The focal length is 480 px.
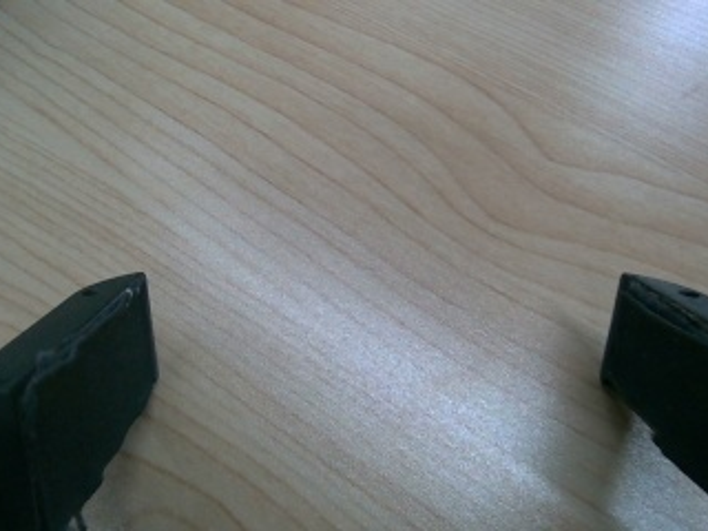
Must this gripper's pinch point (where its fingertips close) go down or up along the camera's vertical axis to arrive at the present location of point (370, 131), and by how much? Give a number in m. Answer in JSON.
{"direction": "up", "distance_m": 0.042}

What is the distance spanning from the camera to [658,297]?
0.075 meters

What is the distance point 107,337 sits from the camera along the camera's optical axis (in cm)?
7.0

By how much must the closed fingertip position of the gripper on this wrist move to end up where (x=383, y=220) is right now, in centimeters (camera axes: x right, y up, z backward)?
(0.3, 1.7, -0.3)

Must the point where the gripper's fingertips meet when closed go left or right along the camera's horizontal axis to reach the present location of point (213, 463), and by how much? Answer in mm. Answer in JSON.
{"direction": "left", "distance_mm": 31}

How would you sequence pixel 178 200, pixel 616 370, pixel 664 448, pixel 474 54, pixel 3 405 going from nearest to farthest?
1. pixel 3 405
2. pixel 664 448
3. pixel 616 370
4. pixel 178 200
5. pixel 474 54

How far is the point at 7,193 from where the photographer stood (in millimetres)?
117

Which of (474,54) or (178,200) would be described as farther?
(474,54)

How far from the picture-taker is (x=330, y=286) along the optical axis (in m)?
0.108

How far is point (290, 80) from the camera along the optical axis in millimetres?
136

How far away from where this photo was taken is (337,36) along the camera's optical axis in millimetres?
145

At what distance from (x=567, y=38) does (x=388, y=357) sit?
0.375 feet

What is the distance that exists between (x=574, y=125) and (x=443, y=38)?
1.83 inches

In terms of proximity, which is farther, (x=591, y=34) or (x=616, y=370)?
(x=591, y=34)

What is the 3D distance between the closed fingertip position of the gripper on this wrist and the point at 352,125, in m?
0.047

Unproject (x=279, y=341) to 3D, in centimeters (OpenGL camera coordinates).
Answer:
(-1.6, -1.6, -10.2)

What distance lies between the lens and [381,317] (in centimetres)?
10.5

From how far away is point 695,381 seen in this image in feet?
0.221

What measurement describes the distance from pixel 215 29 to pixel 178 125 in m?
0.039

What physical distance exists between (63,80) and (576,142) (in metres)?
0.144

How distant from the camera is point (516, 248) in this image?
113 mm

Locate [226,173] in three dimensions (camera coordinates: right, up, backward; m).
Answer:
(-0.032, 0.023, -0.121)

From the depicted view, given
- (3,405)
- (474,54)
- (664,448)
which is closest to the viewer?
(3,405)

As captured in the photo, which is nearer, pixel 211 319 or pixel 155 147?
pixel 211 319

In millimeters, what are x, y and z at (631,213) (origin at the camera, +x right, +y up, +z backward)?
(67, 13, -119)

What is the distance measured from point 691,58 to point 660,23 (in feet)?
0.053

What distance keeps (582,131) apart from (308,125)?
0.240 ft
